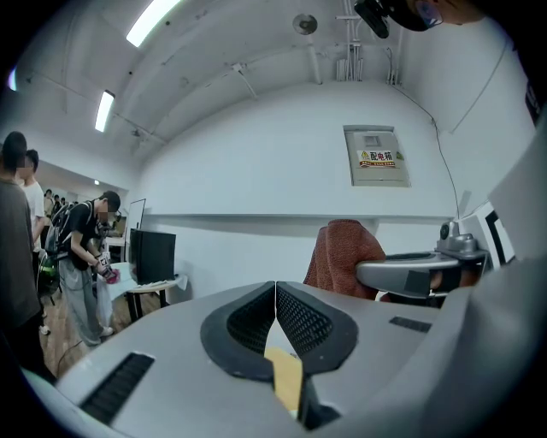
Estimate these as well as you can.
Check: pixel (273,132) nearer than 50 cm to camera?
No
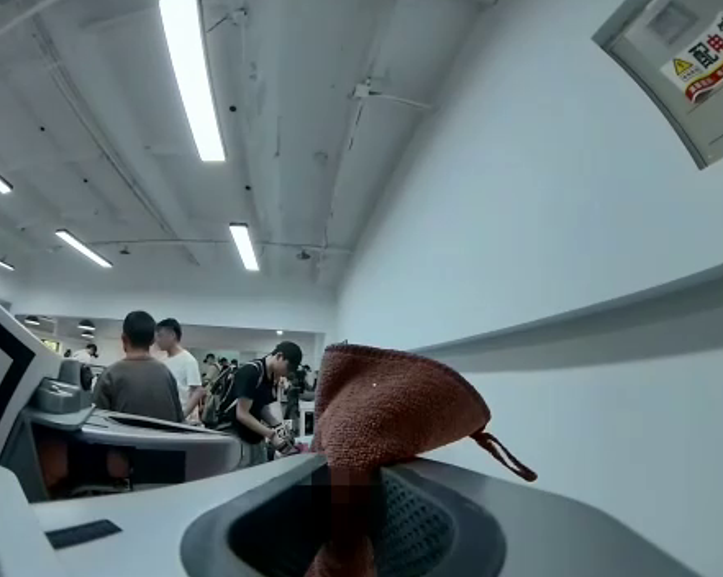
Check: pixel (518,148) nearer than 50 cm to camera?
No
